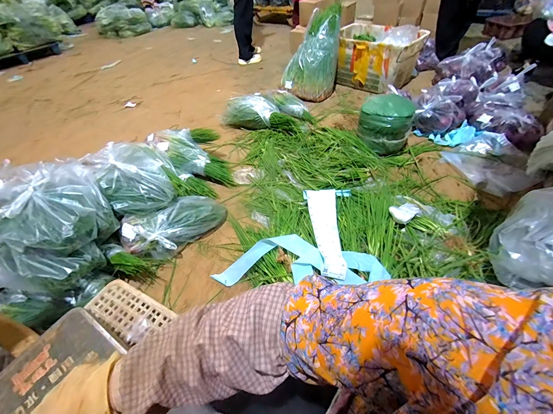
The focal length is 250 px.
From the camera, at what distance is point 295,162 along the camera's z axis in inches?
55.13

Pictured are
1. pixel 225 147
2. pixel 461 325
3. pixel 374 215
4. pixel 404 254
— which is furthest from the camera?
pixel 225 147

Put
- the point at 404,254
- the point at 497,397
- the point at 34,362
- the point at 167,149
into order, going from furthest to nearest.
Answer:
1. the point at 167,149
2. the point at 404,254
3. the point at 34,362
4. the point at 497,397

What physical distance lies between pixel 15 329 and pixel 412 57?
253.0cm

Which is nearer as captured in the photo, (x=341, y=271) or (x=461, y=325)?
(x=461, y=325)

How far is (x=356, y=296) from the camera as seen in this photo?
22.3 cm

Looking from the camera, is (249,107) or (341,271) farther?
(249,107)

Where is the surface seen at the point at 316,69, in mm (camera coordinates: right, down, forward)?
(296, -1021, 1836)

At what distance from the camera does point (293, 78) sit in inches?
76.07

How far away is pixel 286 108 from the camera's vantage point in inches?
71.64

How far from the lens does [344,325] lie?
21.3 cm

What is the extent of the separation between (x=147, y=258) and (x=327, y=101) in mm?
1673

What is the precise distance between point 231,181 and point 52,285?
82.0cm

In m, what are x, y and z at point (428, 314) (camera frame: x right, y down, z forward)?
(0.105, 0.075, 0.172)

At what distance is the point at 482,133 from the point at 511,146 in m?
0.149

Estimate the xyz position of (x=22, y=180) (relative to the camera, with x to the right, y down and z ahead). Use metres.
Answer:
(-0.864, -0.089, 0.839)

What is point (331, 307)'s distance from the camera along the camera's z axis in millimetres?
233

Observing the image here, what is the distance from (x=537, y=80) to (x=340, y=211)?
2.053 metres

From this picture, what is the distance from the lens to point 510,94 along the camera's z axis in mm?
1532

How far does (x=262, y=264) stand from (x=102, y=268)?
59.9cm

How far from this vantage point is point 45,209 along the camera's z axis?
80.4cm

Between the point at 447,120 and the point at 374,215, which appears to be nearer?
the point at 374,215

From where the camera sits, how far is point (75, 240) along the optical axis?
825mm
